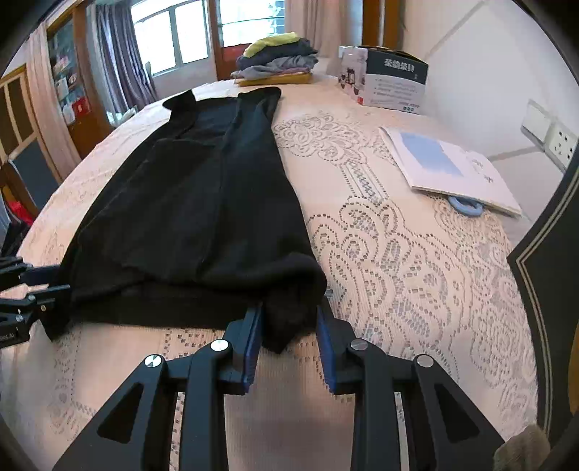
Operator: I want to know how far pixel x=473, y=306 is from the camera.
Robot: approximately 11.7 cm
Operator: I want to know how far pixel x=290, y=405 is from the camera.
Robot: approximately 9.3 cm
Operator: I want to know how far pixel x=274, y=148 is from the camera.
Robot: approximately 22.6 cm
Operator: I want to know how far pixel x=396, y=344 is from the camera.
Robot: approximately 11.0 cm
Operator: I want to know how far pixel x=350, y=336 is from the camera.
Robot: approximately 8.3 cm
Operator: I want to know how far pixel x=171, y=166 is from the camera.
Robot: approximately 20.3 cm
